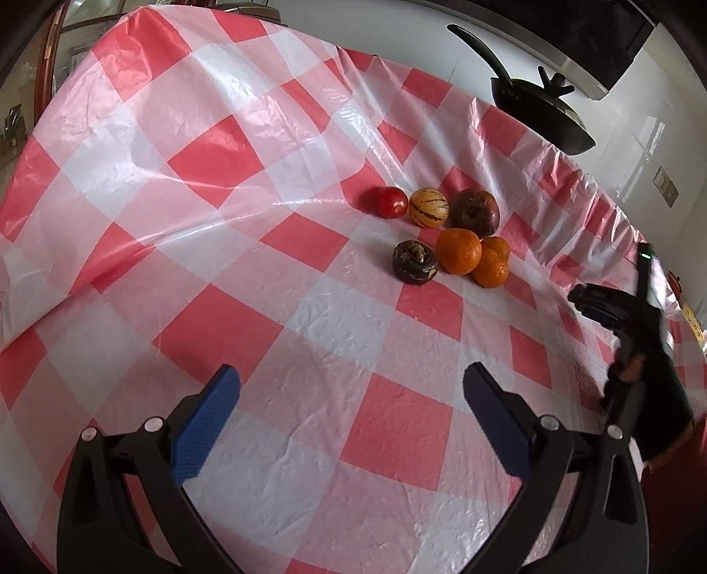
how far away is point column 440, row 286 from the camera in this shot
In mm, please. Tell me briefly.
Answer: Point column 440, row 286 sits 230 millimeters from the camera.
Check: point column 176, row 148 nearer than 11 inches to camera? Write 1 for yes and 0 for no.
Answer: 1
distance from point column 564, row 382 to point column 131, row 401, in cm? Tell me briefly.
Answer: Between point column 564, row 382 and point column 131, row 401, the distance is 33.8 centimeters.
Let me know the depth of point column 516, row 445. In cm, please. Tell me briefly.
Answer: Point column 516, row 445 is at a depth of 6.2 centimeters.
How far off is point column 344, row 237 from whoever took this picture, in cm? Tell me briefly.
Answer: From the viewpoint of this photo, point column 344, row 237 is 23.4 centimeters away.
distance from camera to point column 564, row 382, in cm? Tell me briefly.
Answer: The camera is separated from point column 564, row 382 by 19.9 centimeters.
